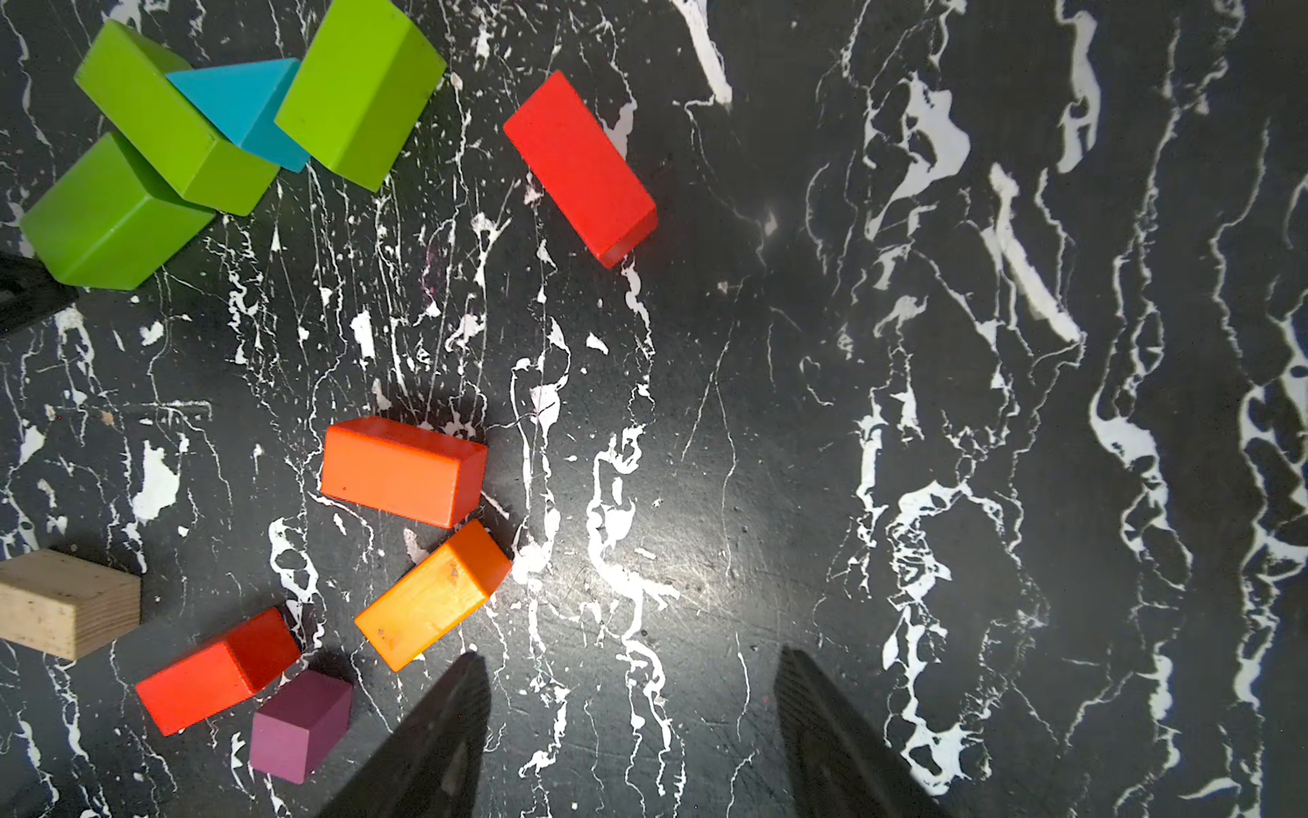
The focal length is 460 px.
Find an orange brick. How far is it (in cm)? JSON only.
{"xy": [443, 592], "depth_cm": 19.8}
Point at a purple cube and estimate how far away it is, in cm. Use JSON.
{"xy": [302, 720], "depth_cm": 22.0}
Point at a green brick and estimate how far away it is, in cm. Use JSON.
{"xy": [370, 72], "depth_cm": 17.2}
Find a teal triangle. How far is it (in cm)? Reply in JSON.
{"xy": [238, 95], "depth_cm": 17.9}
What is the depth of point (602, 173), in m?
0.169
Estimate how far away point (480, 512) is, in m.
0.224
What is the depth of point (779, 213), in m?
0.192
